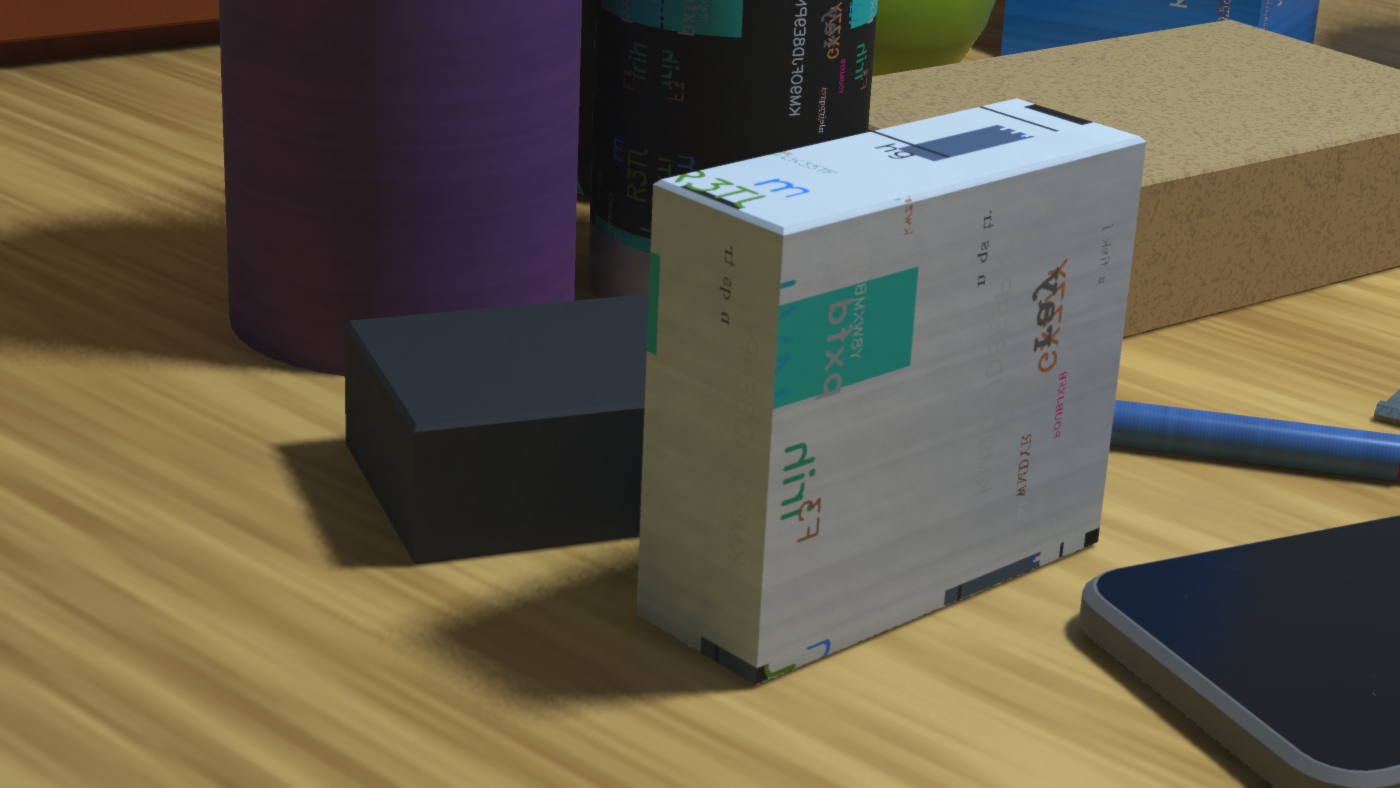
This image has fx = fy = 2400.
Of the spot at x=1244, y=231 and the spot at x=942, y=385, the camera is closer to the spot at x=942, y=385.
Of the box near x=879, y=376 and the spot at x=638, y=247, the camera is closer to the box near x=879, y=376.
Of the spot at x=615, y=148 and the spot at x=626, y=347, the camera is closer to the spot at x=626, y=347.
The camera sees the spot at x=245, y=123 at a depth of 18.0 in.
